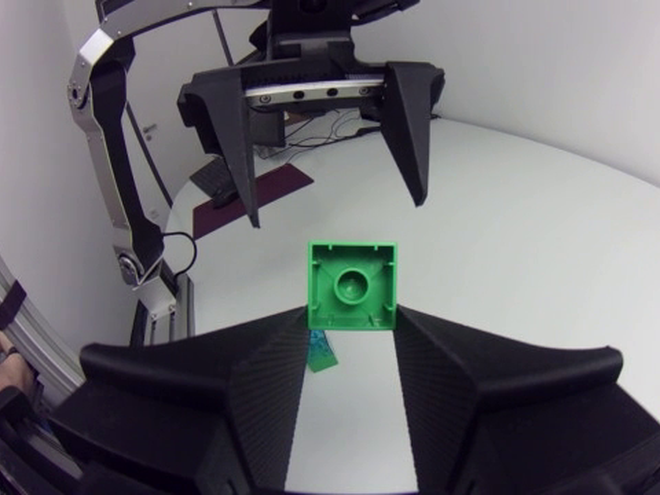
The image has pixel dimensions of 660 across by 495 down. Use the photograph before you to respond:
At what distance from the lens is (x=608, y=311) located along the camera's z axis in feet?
0.828

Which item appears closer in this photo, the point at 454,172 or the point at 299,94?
the point at 299,94

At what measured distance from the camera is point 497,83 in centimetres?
68.4

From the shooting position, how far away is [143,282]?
43.3 cm

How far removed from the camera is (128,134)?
2.251m

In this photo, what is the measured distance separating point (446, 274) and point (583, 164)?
460 mm

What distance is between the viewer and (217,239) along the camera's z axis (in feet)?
2.308

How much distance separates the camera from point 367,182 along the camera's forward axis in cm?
71.1

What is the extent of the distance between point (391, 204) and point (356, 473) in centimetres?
47.9

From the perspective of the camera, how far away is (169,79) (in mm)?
2192

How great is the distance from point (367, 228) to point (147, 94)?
8.836ft

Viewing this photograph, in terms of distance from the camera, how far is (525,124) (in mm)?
667

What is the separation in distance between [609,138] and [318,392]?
74.4 cm

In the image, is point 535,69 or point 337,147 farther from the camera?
point 337,147

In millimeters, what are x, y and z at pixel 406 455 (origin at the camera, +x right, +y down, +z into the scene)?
(64, 191, 233)

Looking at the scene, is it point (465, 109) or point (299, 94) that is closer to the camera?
point (299, 94)

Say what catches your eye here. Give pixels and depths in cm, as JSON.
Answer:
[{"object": "green brick", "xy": [351, 286], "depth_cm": 11.7}]

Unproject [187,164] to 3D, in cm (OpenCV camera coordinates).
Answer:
(-134.2, -75.4, 264.1)
